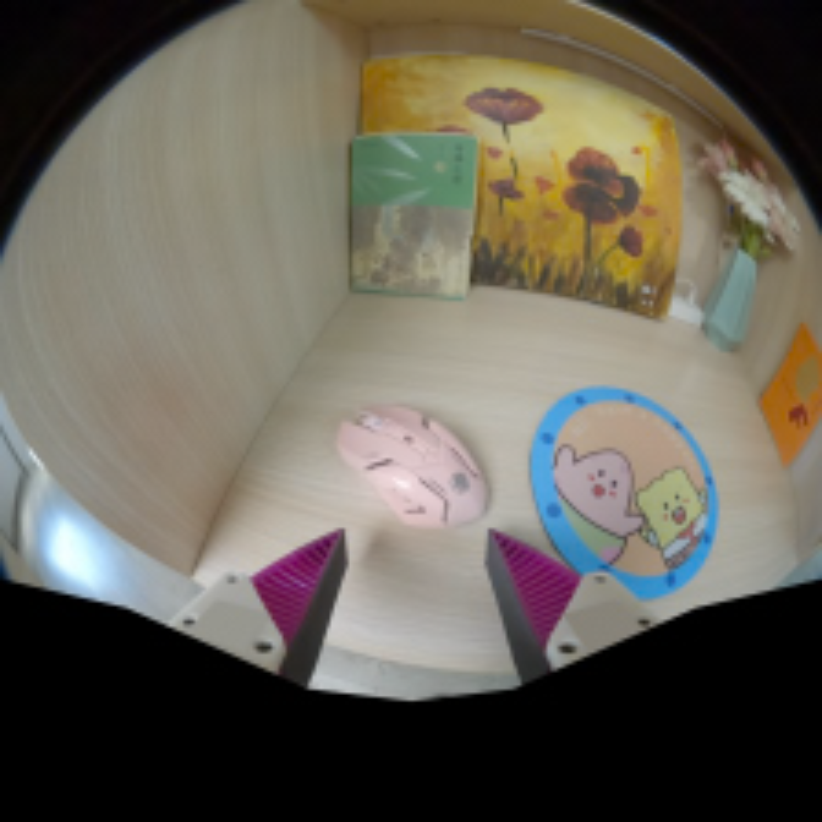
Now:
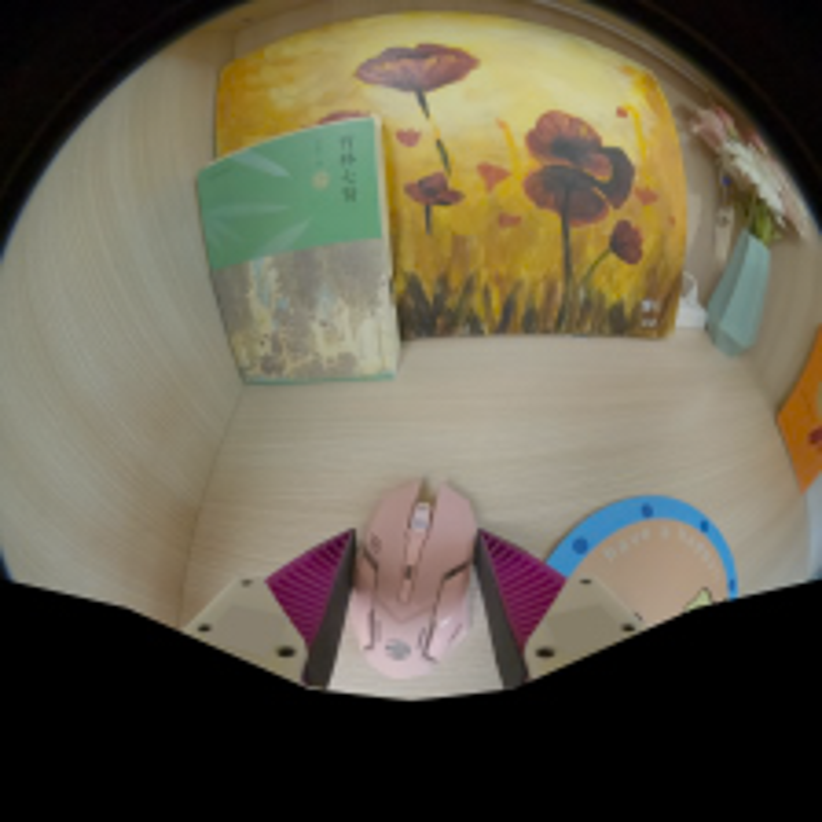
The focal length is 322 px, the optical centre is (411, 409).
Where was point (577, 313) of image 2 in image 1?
[593, 285]
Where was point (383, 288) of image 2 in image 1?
[467, 239]
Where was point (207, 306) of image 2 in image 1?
[343, 227]
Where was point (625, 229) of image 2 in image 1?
[630, 232]
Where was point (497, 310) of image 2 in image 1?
[537, 272]
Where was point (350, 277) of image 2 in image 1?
[448, 228]
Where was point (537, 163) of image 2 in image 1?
[573, 181]
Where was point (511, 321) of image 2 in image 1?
[546, 281]
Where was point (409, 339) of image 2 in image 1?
[475, 281]
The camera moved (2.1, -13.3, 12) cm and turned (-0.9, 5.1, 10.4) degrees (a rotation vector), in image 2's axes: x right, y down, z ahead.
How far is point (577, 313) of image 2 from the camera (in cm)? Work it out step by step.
Same point in image 1: (593, 285)
Lens distortion: too large to triangulate
Estimated depth: about 29.2 cm
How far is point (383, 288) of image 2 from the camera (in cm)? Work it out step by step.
Same point in image 1: (467, 239)
Lens distortion: too large to triangulate
Estimated depth: about 25.1 cm
